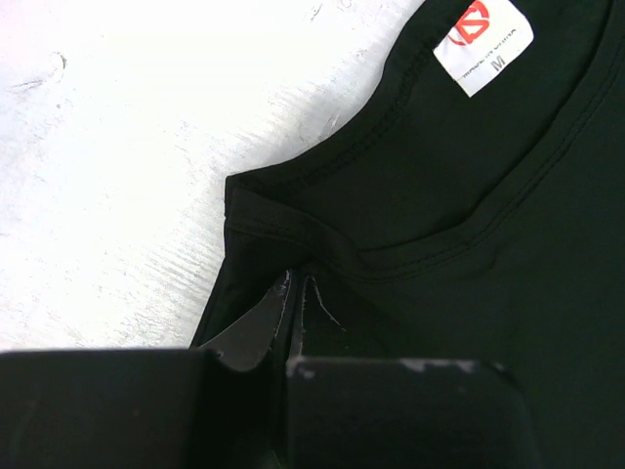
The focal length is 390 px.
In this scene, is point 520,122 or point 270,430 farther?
point 520,122

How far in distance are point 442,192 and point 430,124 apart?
2.6cm

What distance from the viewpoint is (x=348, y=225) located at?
0.483 feet

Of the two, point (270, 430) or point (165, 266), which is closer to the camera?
point (270, 430)

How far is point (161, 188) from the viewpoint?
0.476ft

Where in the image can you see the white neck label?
(482, 45)

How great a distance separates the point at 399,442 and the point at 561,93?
16.0cm

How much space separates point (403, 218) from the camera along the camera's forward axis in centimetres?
14.8

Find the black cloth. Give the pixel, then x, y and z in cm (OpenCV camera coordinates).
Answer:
(469, 274), at (6.4, 1.4, 15.4)

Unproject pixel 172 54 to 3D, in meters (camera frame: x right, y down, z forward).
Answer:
(-0.049, -0.065, 0.135)

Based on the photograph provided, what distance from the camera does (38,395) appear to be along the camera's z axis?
0.031 metres

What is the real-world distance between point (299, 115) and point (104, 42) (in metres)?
0.072

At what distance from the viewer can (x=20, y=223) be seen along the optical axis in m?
0.144

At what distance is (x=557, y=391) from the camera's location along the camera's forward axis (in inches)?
6.83

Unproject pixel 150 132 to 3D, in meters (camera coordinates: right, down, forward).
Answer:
(-0.059, -0.039, 0.140)

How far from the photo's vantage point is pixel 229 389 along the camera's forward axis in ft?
0.143

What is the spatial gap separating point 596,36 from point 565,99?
0.023 meters

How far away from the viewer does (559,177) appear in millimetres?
149
